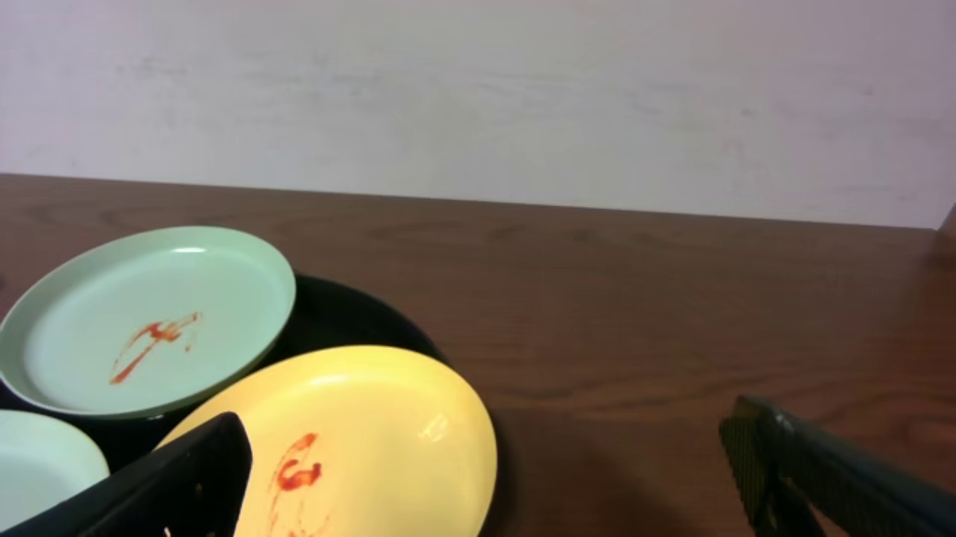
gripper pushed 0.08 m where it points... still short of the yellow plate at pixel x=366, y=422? Yep
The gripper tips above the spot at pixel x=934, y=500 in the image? Yep.
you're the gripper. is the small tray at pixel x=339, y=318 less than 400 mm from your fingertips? Yep
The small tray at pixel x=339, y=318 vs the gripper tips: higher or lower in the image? The small tray at pixel x=339, y=318 is higher in the image.
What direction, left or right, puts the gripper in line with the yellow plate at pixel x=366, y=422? The yellow plate at pixel x=366, y=422? left.
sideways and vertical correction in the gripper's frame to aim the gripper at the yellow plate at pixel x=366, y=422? You'd move 0.064 m to the left and 0.132 m down.
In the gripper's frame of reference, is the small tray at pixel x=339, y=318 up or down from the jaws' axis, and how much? The up/down offset of the small tray at pixel x=339, y=318 from the tool axis, in the gripper's own frame, is 0.126 m down.
